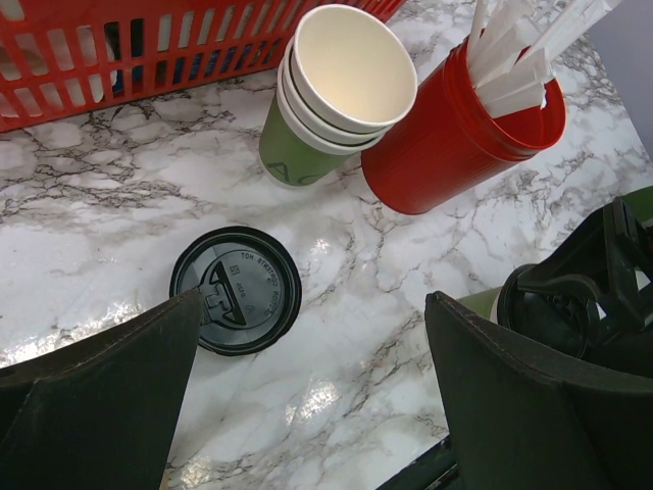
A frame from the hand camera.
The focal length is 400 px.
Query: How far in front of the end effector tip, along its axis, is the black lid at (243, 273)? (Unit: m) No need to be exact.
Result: 0.10 m.
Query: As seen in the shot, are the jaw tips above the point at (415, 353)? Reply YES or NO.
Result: YES.
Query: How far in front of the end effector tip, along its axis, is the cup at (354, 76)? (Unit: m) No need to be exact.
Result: 0.17 m.
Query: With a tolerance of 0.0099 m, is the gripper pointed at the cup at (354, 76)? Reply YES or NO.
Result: NO.
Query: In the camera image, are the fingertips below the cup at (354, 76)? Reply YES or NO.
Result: YES.
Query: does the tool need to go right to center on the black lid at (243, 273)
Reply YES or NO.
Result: NO.
